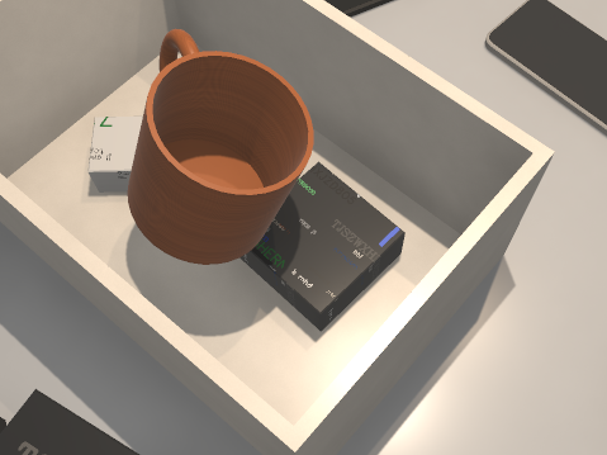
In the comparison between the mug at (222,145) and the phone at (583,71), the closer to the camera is the mug.
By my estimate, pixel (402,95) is 41.3 cm from the camera.
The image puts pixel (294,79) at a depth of 48.9 cm.
